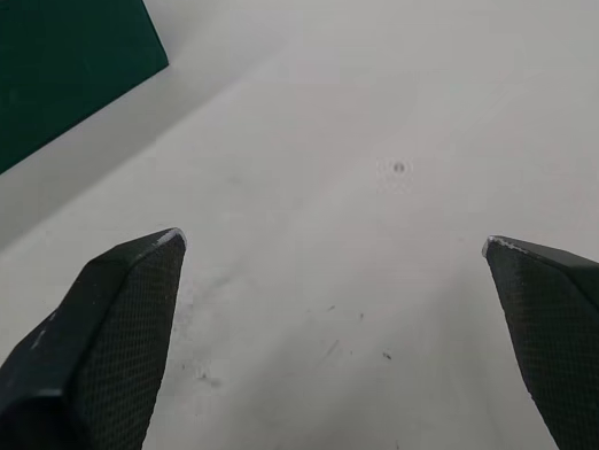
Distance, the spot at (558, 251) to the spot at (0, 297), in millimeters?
167 millimeters.

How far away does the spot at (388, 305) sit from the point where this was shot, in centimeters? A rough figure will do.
13 centimeters.

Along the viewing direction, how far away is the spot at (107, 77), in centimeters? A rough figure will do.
20 centimeters.

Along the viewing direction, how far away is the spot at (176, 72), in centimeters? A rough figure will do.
22 centimeters.

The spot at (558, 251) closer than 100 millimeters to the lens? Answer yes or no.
Yes.

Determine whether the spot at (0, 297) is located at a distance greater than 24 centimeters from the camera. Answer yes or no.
No.

